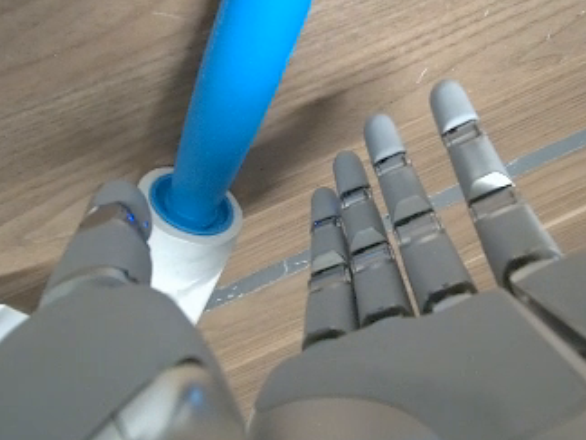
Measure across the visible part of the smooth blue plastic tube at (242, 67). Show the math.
Real size ≈ 2.8 cm
Opposite edges: (205, 54), (278, 81)
Apparent size = sqrt((278 - 205)^2 + (81 - 54)^2) = 78 px
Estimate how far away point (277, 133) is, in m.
0.21
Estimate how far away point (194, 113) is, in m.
0.16
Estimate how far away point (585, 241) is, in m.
0.43
